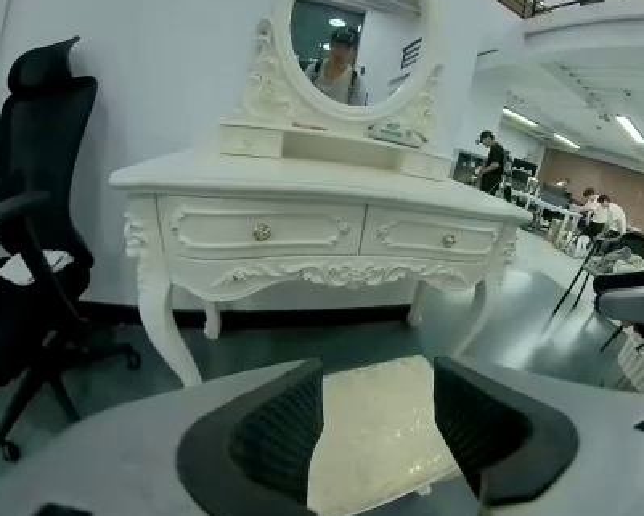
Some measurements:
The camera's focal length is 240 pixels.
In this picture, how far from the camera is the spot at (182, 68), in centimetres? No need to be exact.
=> I'd say 60 centimetres.
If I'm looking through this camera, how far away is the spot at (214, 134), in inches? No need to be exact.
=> About 28 inches from the camera.
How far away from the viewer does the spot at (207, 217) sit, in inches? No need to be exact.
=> Looks like 16 inches.
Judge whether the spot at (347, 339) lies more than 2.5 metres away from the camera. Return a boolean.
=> false
